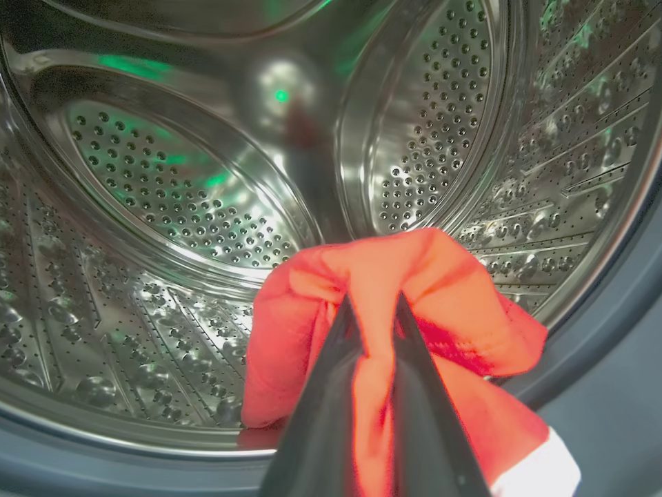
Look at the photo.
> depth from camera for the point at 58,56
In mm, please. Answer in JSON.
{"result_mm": 322}
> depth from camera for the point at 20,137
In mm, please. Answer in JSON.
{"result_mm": 353}
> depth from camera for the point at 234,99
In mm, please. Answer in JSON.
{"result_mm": 349}
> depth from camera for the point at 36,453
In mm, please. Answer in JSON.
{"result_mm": 191}
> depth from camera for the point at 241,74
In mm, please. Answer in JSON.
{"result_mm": 340}
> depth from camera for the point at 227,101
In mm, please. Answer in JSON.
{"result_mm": 351}
